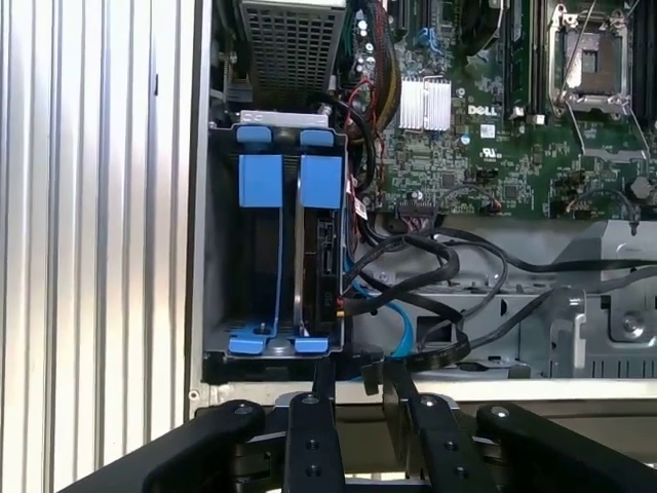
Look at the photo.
[INFO] measured depth of the point at (200,23): 18.8 centimeters
[INFO] the point at (29,273) z distance from camera: 33.2 centimeters
[INFO] straight-line distance the point at (29,273) to the point at (200,23): 26.7 centimeters
[INFO] the point at (363,77) range from camera: 34.3 centimeters
[INFO] depth of the point at (475,395): 19.9 centimeters
[INFO] the point at (501,60) range from camera: 35.5 centimeters
[INFO] camera range to the point at (623,117): 36.6 centimeters
[INFO] the point at (584,110) range from camera: 35.4 centimeters
